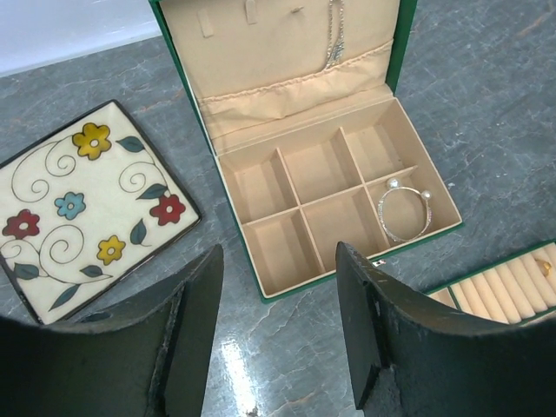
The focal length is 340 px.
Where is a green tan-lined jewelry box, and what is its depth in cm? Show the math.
Pixel: (307, 139)
Edge pixels: (211, 150), (397, 79)
Span in the image = sqrt((397 - 211)**2 + (150 - 79)**2) = 199 px
Actual span ~ 23.0 cm
Distance from the camera = focal length * actual span / span in the image = 340 * 23.0 / 199 = 39.3 cm
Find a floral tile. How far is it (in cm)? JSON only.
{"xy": [93, 201], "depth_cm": 41.3}
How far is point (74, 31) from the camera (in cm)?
47.7
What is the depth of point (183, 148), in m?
0.447
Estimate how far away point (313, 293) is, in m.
0.395
